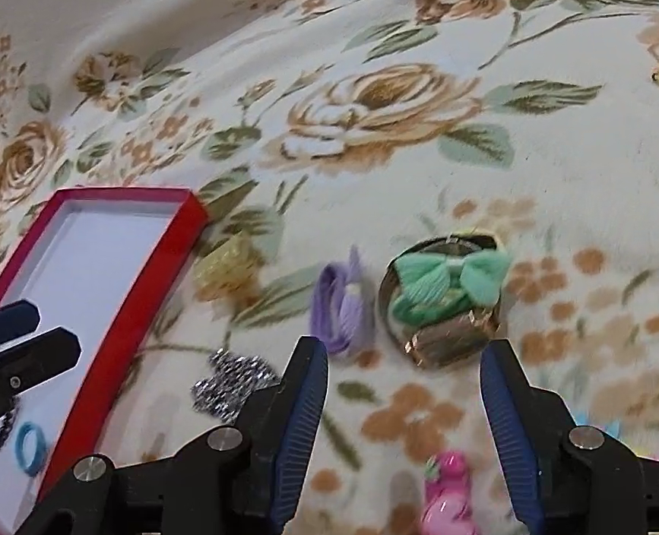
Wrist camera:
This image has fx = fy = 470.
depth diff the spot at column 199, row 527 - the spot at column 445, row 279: -5 inches
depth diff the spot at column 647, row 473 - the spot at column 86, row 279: -12 inches
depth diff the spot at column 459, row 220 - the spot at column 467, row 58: -3 inches
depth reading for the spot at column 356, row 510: 7 inches
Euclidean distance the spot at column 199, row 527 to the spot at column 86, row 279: 14 inches
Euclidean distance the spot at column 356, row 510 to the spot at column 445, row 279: 4 inches
